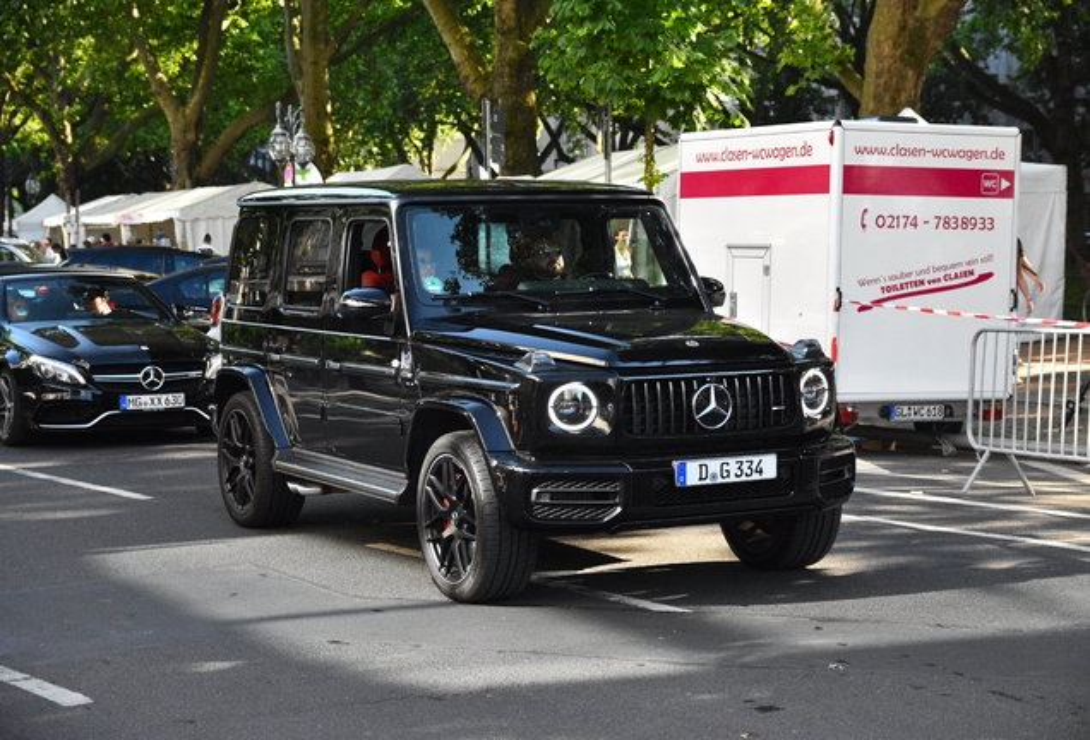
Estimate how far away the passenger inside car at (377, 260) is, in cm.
918.4
